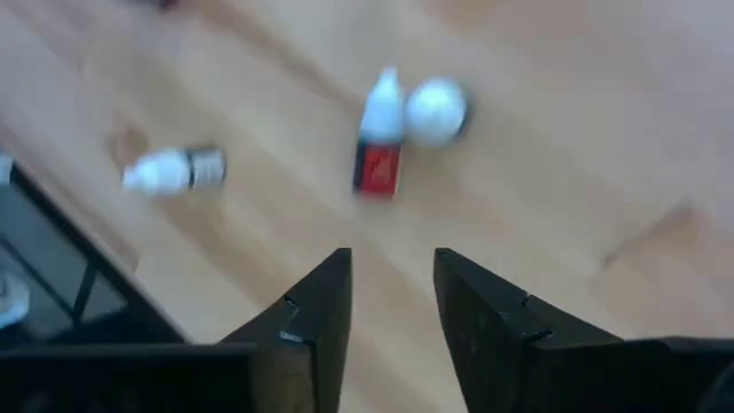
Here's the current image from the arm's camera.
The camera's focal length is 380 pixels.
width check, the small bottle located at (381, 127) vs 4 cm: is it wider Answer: nope
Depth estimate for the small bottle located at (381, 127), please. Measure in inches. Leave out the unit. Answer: 5.6
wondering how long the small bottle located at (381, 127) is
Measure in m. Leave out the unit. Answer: 0.049
